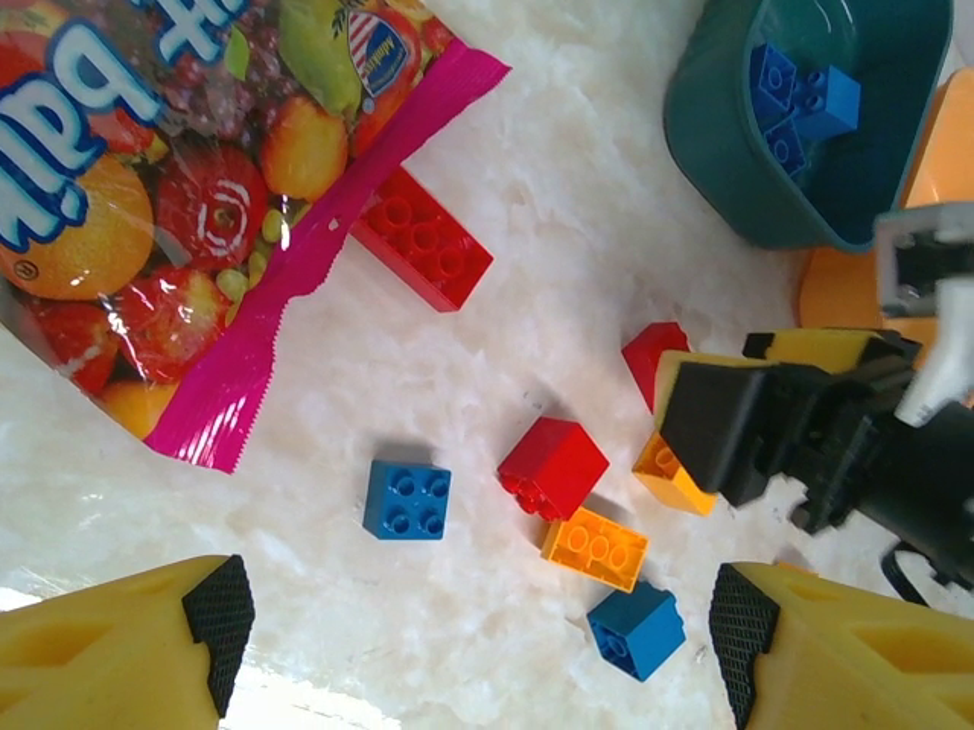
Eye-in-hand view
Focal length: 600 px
Which one is deeper in the image, the long red brick at <423, 236> or the blue bricks? Tell me briefly.
The blue bricks, by depth.
Which has more distance from the camera: the small blue brick at <408, 498> or the flat orange brick at <594, 549>? Answer in a sentence.
The flat orange brick is deeper.
So how far away from us is the red cube in this picture? Tell me briefly.
Estimated at 0.29 meters.
How wide does the flat orange brick at <594, 549> measure? Tell me briefly.
Around 0.03 meters across.
How wide is the small blue brick at <408, 498> where the fingers would close on it? Tell me briefly.
0.04 meters, roughly.
